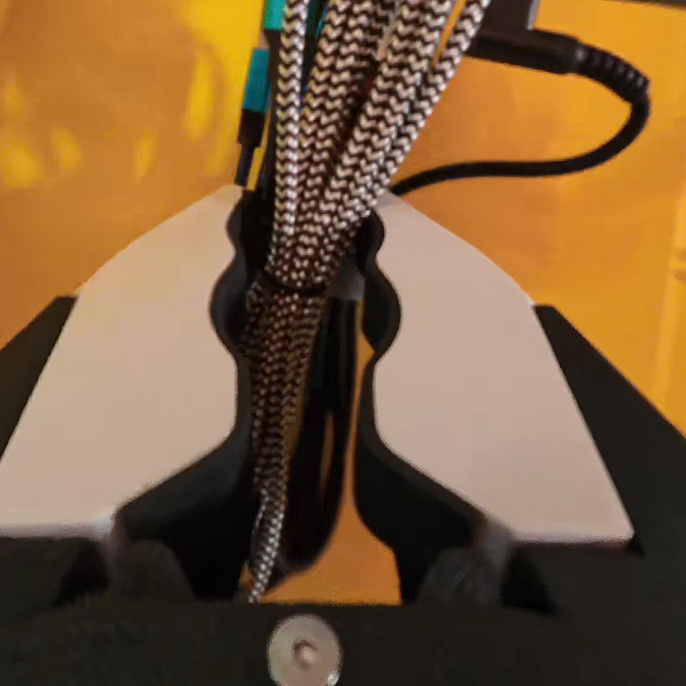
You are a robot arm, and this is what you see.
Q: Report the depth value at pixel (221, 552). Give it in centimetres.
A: It's 12.2 cm away.
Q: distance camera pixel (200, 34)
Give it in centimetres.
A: Looks like 16.6 cm.
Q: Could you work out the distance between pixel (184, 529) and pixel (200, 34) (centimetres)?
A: That's roughly 14.7 cm.
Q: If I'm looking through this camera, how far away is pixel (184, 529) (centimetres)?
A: The camera is 7.4 cm from pixel (184, 529).
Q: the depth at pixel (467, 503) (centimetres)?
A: That's 7.2 cm.
